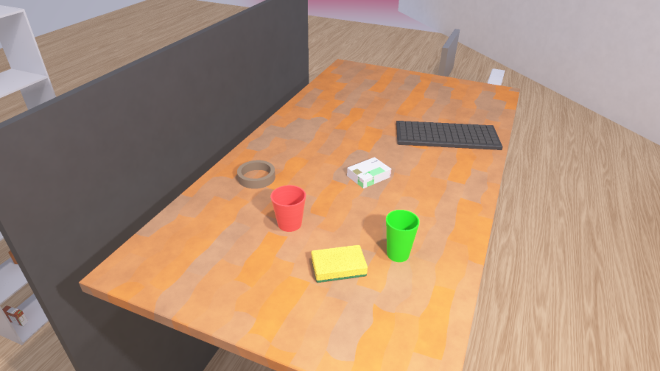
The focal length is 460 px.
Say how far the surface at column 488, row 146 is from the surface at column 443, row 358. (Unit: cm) approximately 73.3 centimeters
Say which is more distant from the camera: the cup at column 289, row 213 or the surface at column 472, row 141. the surface at column 472, row 141
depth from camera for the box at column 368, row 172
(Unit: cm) approximately 117.5 centimeters
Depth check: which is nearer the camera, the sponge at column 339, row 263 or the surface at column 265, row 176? the sponge at column 339, row 263
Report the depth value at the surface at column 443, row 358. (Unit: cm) approximately 77.2 centimeters
